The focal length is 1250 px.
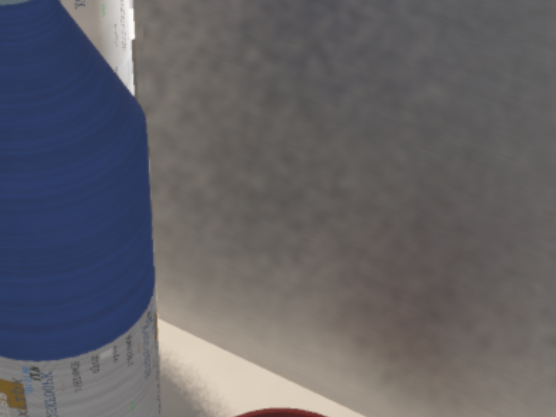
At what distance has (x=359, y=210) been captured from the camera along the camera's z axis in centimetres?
58.0

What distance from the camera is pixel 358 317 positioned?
2.037 feet

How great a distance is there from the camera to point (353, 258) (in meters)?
0.599

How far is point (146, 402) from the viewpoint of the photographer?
20.83 inches

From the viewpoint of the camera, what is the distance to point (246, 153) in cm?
59.8

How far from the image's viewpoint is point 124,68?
0.742 m

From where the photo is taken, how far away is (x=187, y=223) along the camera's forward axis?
0.651m

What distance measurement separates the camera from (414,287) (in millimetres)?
588
